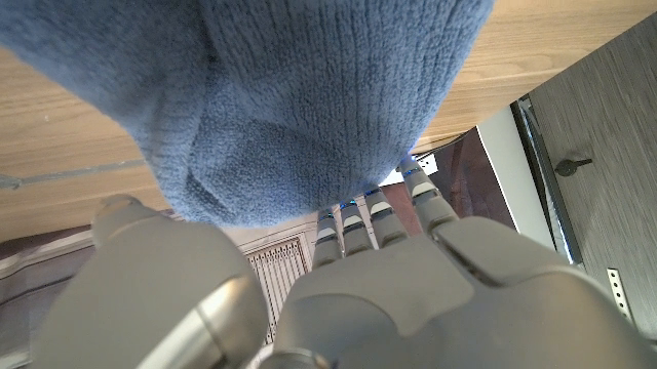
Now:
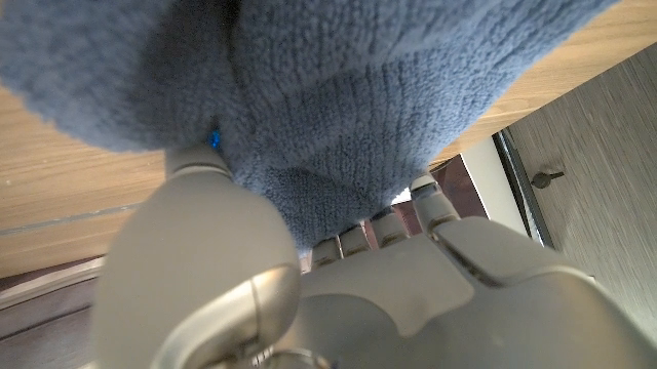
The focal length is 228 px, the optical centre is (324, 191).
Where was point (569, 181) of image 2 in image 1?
[597, 169]
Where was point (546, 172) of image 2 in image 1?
[572, 159]
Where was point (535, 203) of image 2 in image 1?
[557, 190]
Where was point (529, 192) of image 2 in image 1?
[551, 177]
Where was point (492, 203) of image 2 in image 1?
[510, 187]
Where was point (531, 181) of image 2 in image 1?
[554, 169]
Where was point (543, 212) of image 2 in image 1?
[566, 202]
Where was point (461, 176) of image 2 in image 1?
[477, 154]
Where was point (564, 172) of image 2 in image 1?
[592, 159]
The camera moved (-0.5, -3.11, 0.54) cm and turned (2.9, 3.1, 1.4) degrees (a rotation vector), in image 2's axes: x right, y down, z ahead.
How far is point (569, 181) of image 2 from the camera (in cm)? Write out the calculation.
Same point in image 1: (597, 169)
Lens distortion: small
Corrected for the turn = (597, 169) rotated by (-2.9, -3.1, -1.4) degrees = (567, 175)
Disparity in y = 175 - 181 = -6 px, too small to triangulate
Estimated depth ~ 132.9 cm
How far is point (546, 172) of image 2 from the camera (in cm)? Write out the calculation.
Same point in image 1: (572, 159)
Lens distortion: small
Corrected for the turn = (572, 159) rotated by (-2.9, -3.1, -1.4) degrees = (545, 167)
Disparity in y = 167 - 172 = -5 px, too small to triangulate
Estimated depth ~ 143.9 cm
